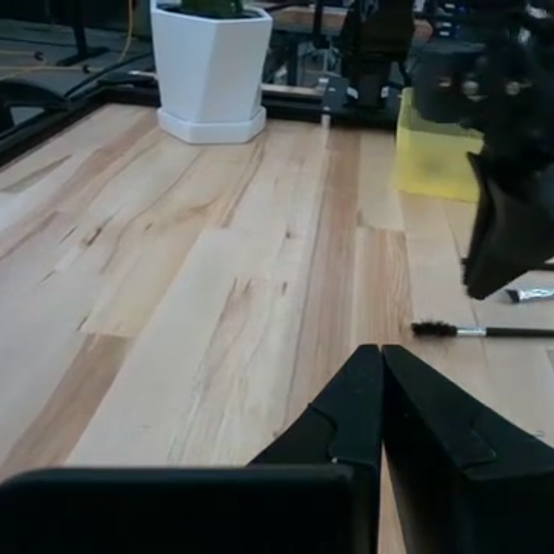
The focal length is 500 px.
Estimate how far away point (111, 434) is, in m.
0.251
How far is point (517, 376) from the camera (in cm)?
31.2
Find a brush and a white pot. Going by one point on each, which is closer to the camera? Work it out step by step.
Brush: pixel (431, 330), depth ≈ 33.9 cm
White pot: pixel (208, 48), depth ≈ 52.8 cm
Depths: 33.9 < 52.8
Closer to the camera: brush
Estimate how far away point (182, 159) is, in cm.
55.0
